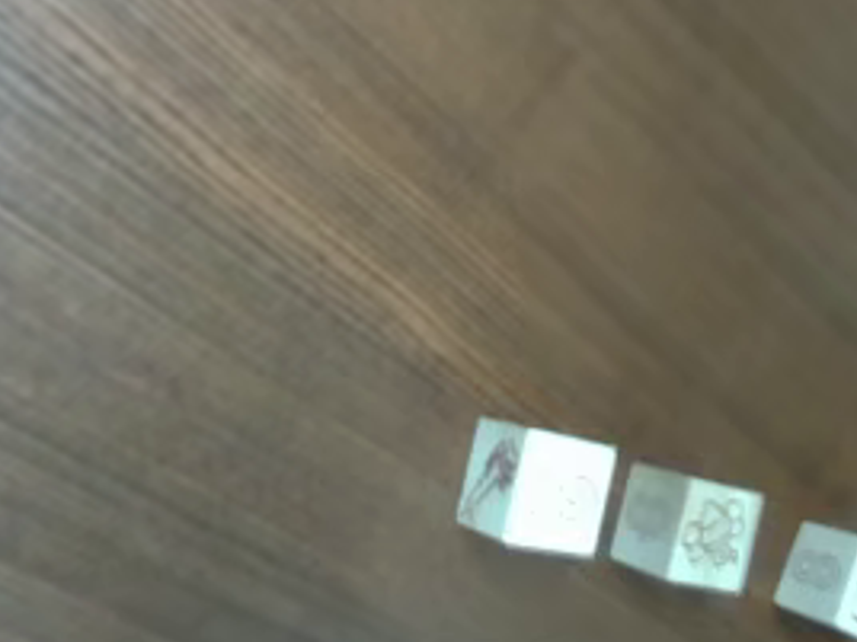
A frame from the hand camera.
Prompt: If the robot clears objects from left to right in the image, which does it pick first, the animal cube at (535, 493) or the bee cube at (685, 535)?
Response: the animal cube

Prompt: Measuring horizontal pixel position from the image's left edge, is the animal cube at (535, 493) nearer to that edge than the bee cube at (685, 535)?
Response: yes

